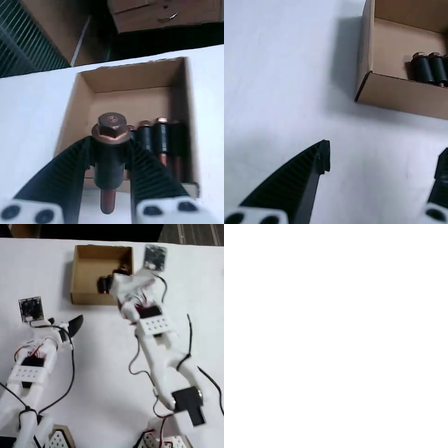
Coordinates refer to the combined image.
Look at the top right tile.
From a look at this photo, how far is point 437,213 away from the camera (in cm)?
7.3

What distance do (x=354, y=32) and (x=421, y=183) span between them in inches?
8.03

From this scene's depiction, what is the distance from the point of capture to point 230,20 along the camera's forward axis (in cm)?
26.1

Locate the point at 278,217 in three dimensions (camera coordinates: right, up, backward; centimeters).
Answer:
(-2.0, -3.6, -7.3)

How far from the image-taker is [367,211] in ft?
0.58

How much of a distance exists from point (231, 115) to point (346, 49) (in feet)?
0.50

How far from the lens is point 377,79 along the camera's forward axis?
191mm

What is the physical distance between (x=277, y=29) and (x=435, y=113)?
212 millimetres

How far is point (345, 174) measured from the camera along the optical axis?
0.19 metres

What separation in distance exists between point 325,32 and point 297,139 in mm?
154

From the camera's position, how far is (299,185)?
0.09 m

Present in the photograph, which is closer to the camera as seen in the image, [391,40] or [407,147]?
[407,147]

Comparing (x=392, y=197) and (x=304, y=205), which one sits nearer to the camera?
(x=304, y=205)

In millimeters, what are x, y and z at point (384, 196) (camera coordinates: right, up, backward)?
(43, -74, -184)

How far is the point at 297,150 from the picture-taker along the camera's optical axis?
193mm

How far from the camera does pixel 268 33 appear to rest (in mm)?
259
